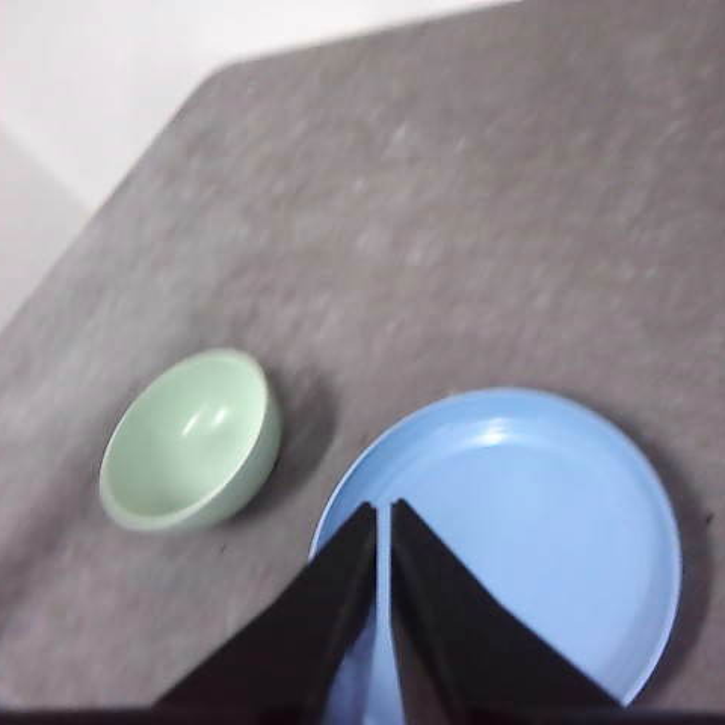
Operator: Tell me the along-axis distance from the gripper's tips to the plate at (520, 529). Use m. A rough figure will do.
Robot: 0.21 metres.
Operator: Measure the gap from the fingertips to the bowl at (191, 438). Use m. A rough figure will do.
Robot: 0.44 metres.
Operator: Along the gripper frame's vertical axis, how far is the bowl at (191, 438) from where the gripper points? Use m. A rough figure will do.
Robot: 0.18 metres down.
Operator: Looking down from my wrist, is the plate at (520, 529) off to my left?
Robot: No.
